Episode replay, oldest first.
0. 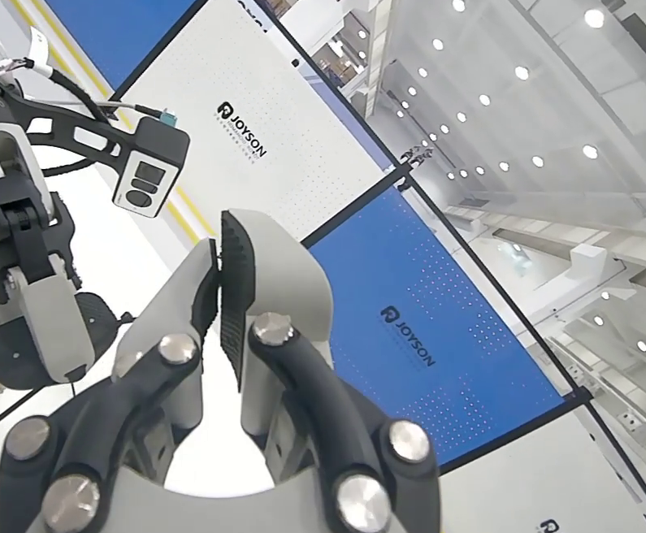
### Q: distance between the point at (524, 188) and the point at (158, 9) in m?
6.86 meters

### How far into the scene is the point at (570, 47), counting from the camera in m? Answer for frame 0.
4.40 meters

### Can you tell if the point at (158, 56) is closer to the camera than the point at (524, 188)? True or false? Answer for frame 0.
true

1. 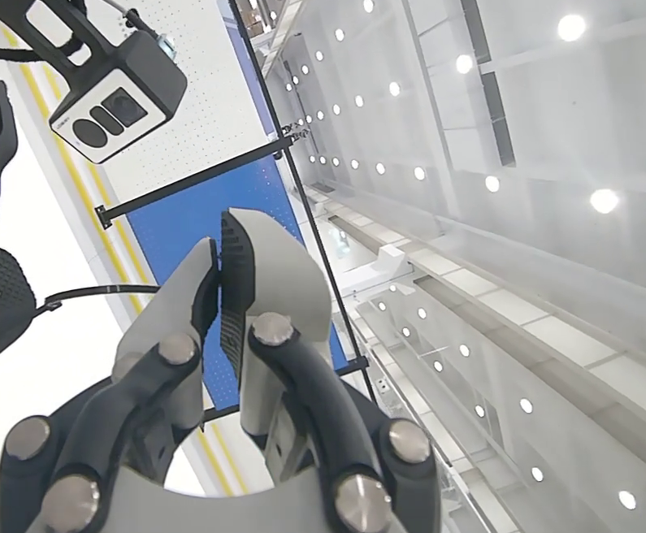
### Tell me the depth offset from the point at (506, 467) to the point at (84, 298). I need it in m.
-6.23 meters

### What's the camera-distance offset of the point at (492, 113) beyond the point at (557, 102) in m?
0.68 meters

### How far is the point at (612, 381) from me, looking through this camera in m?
4.04 meters

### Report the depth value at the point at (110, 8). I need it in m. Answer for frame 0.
1.57 meters

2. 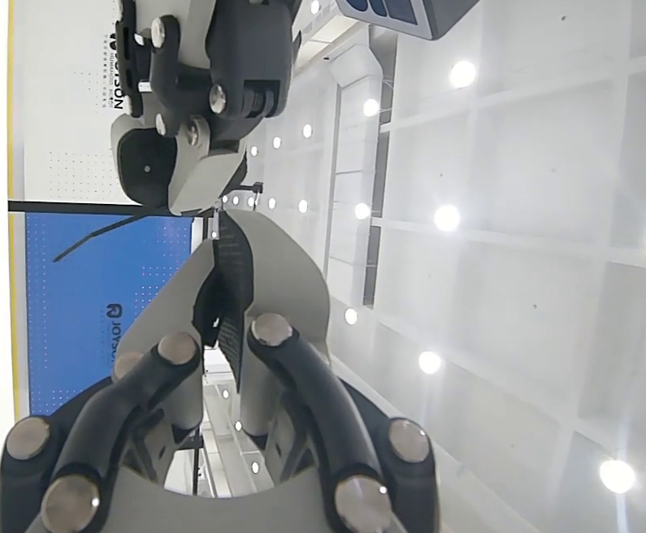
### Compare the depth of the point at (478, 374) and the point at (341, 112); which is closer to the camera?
the point at (478, 374)

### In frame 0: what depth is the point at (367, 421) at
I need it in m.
0.08 meters

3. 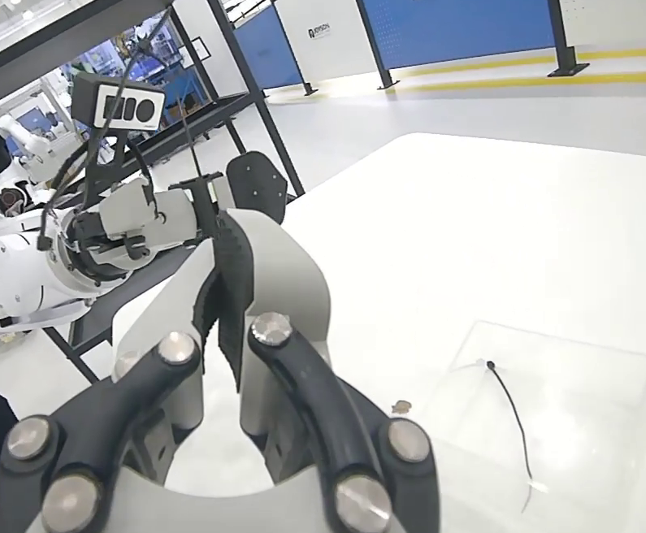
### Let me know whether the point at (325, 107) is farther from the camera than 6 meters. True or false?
false

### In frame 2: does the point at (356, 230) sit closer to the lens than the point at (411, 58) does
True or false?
false

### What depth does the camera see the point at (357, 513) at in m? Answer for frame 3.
0.07 meters

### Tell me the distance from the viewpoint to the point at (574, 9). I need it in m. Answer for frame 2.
3.29 meters

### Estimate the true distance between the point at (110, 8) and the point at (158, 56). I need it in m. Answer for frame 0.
0.40 meters

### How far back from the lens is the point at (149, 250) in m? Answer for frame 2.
1.62 meters

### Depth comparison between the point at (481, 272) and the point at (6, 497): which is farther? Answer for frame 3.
the point at (481, 272)

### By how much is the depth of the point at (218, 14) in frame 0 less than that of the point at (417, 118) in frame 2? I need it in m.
3.11 meters

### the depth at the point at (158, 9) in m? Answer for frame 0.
1.58 meters

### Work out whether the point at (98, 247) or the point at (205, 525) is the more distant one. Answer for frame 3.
the point at (98, 247)

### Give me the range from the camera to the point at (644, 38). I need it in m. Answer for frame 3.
1.52 meters

